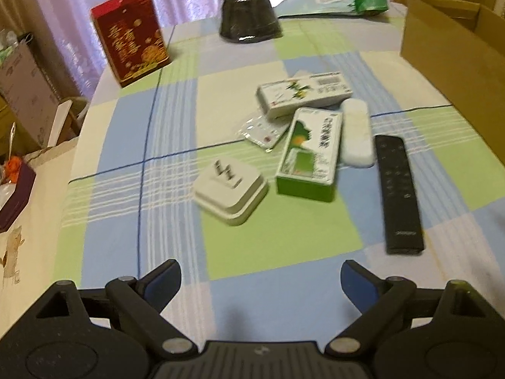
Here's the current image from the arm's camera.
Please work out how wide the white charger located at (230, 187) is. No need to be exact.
0.07 meters
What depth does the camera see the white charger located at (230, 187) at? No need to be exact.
0.27 meters
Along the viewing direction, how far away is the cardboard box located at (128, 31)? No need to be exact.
0.39 meters
